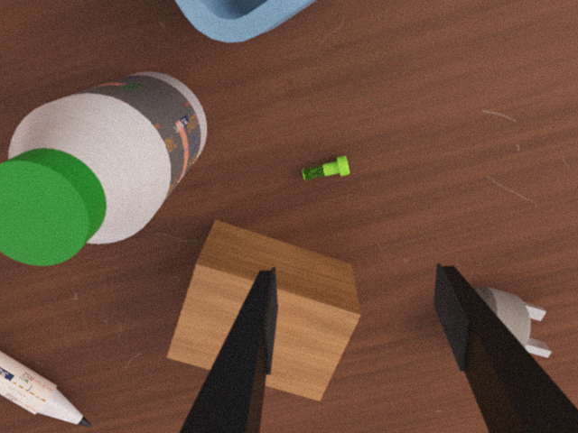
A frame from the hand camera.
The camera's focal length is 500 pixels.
Depth comparison of pixel (381, 227) and pixel (86, 165): the farther is pixel (381, 227).
Weighing the bottle at (90, 168) against pixel (174, 50) for camera distance, the nearer is the bottle at (90, 168).
In this photo, of pixel (411, 21) and pixel (139, 256), the more distant one is pixel (139, 256).
The range from the camera to the bolt at (328, 169) is nine inches.
Of pixel (144, 306) and the block at (302, 314), nearest the camera position is the block at (302, 314).
From the lens, pixel (100, 32) is about nine inches away.
The estimated distance from the bolt at (328, 169) to the block at (302, 314) is three inches.
The 3D distance between the bottle at (90, 168) and pixel (139, 256) comes to five inches.
